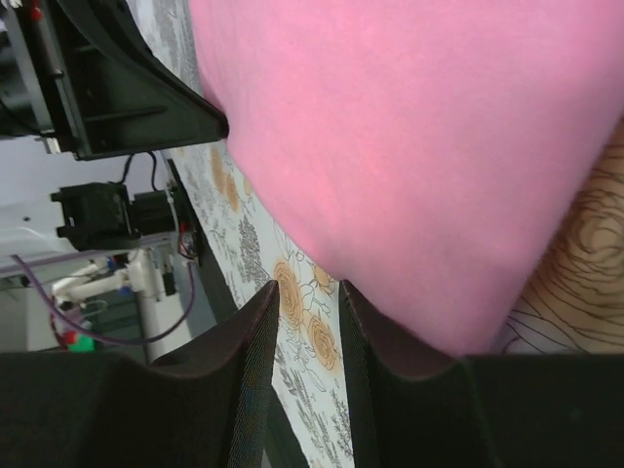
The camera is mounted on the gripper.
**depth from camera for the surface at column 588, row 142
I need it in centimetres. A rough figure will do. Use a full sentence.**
Along the camera's viewing axis, the surface at column 588, row 142 is 6 cm out.

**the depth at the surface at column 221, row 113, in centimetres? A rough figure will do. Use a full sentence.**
From the viewpoint of this photo, the surface at column 221, row 113 is 23 cm away.

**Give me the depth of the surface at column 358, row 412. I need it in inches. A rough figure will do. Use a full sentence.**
Looking through the camera, the surface at column 358, row 412 is about 3 in away.

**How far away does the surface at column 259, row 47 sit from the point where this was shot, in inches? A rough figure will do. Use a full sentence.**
Relative to the camera, the surface at column 259, row 47 sits at a depth of 6 in.

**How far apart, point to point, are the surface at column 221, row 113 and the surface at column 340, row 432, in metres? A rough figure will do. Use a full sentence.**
A string stretched from the surface at column 221, row 113 to the surface at column 340, row 432 would measure 0.19 m.

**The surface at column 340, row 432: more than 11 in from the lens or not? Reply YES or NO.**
NO

